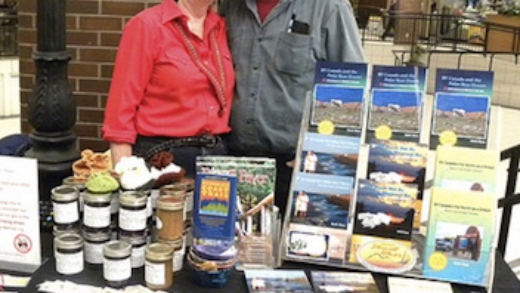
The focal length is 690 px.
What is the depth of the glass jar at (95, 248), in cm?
209.6
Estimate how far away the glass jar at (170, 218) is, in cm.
204.9
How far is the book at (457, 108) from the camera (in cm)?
213.9
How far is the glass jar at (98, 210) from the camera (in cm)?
203.1
